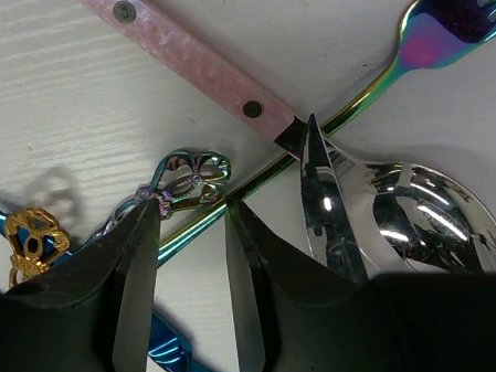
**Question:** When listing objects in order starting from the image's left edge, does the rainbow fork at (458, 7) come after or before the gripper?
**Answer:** after

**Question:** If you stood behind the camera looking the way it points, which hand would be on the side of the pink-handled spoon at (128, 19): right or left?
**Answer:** left

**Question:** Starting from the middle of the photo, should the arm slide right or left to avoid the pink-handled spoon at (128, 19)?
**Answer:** right

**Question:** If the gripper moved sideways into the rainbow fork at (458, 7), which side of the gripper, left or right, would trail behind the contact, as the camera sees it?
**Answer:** left

